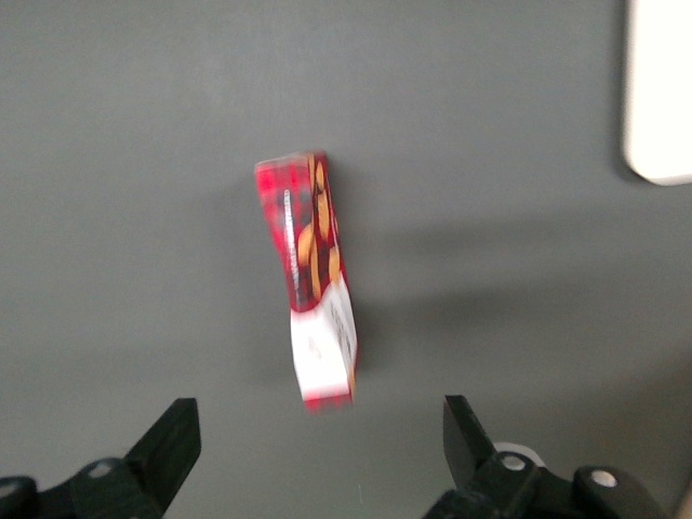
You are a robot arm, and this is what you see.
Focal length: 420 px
How far from the camera would you say point (x=234, y=45) is? (in centimeters) Number only.
37.4
At what distance from the camera does point (x=420, y=418) appear? (in centimeters) Number only.
47.9
Point (x=303, y=479) or point (x=35, y=213): which one is farther away from the camera?
point (x=303, y=479)
Less than 20 cm between the lens and point (x=564, y=105)? Write 1 for yes and 0 for no.
0
